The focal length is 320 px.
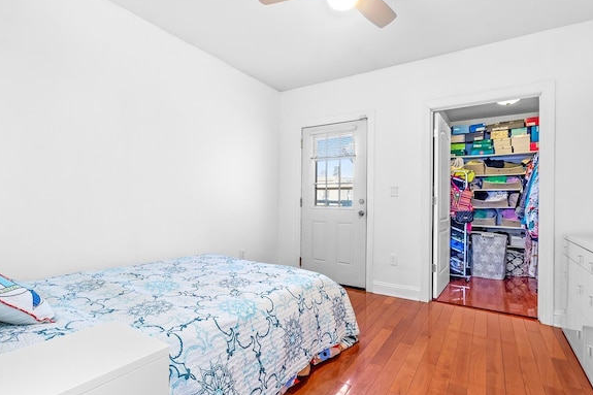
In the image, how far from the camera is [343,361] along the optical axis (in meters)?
2.00

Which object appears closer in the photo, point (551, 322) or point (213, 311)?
point (213, 311)

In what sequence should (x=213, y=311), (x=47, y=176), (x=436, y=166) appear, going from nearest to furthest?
1. (x=213, y=311)
2. (x=47, y=176)
3. (x=436, y=166)

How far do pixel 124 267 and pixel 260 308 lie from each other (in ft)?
4.36

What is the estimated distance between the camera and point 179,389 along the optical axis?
3.60 ft

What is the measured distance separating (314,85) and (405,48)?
1.23 metres

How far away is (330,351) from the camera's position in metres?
2.02

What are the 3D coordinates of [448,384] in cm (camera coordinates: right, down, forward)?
(85, 105, 177)

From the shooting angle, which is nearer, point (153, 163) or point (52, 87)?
point (52, 87)

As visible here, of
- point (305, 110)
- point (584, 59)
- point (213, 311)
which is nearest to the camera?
point (213, 311)

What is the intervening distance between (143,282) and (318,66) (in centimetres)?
275

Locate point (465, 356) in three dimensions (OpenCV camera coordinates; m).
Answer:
(1.11, 1.05, 2.09)

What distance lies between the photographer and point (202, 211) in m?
3.15

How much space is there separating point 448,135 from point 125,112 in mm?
3490

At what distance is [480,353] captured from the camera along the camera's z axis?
214cm

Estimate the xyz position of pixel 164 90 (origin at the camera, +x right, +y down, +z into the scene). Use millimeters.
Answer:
(-1164, -942, 2806)

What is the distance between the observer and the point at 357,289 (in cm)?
367

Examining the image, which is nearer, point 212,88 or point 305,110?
point 212,88

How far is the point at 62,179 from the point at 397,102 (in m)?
3.10

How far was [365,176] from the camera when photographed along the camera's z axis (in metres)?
3.66

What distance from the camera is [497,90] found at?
2.91 meters

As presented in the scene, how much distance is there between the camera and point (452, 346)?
88.4 inches

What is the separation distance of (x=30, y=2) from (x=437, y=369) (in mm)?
3400
